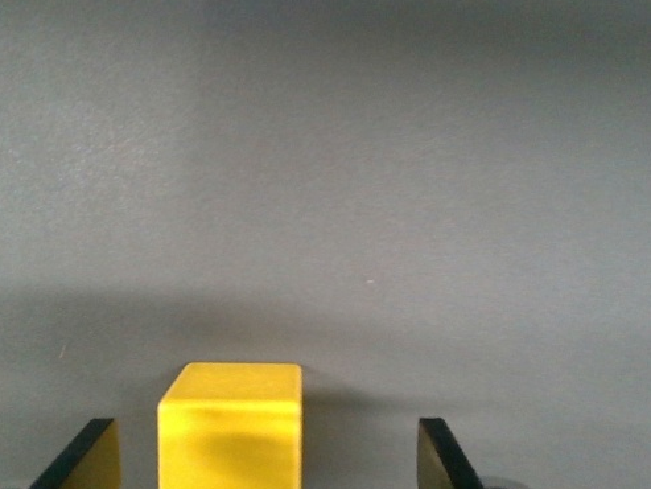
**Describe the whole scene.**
A smooth yellow block rests on a plain grey surface at the bottom of the view. Two dark gripper fingertips show at the lower edge, one on each side of it. The rest of the surface is mostly empty, with soft shadows across it.

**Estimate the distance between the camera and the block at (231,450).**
17.1 cm

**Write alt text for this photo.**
A yellow block sits on a plain grey surface between the tips of a gripper.

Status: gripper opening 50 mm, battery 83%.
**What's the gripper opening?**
The gripper opening is 50 mm.

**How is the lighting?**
Dim and uneven, with soft shadows.

